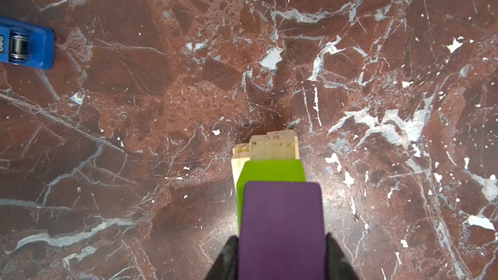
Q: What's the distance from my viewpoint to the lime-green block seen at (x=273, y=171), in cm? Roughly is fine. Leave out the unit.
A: 12
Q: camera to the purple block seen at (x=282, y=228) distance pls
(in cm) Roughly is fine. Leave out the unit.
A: 8
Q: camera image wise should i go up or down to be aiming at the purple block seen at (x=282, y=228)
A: up
